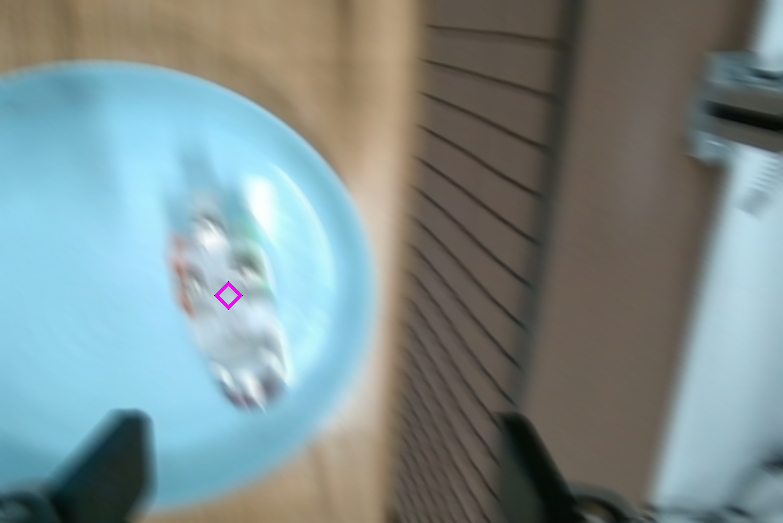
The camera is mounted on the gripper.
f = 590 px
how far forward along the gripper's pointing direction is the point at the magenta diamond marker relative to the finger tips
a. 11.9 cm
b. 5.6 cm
b. 5.6 cm
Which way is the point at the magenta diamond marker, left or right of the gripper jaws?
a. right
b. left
b. left
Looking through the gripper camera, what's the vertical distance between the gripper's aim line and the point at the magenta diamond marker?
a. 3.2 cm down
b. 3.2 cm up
b. 3.2 cm up
